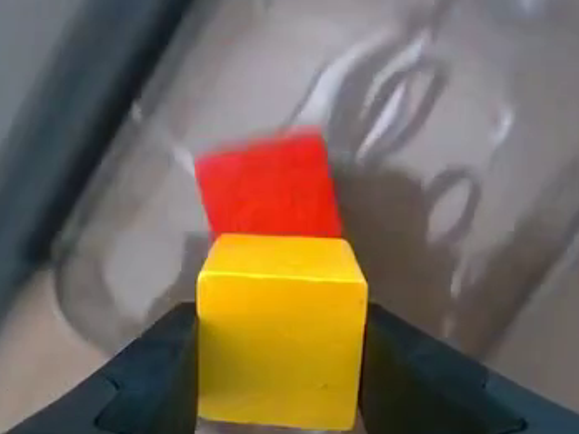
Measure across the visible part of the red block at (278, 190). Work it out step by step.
Actual span: about 2.7 cm
Endpoints: (205, 205), (329, 180)
Span in the image = sqrt((329 - 205)^2 + (205 - 180)^2) = 126 px
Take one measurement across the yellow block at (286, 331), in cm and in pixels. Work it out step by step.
Actual span: about 2.7 cm
Endpoints: (200, 327), (361, 335)
Span in the image = sqrt((361 - 200)^2 + (335 - 327)^2) = 161 px
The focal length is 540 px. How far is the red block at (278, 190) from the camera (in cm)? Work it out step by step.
Depth = focal length * actual span / span in the image = 540 * 2.7 / 126 = 11.6 cm
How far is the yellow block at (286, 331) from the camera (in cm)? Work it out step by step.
Depth = focal length * actual span / span in the image = 540 * 2.7 / 161 = 9.1 cm
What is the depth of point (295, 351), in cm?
9.2
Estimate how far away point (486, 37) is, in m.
0.140
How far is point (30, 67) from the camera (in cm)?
14.1
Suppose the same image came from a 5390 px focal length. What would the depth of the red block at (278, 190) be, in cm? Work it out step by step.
Depth = focal length * actual span / span in the image = 5390 * 2.7 / 126 = 115.5 cm
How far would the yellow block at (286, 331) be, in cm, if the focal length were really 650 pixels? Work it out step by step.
Depth = focal length * actual span / span in the image = 650 * 2.7 / 161 = 10.9 cm
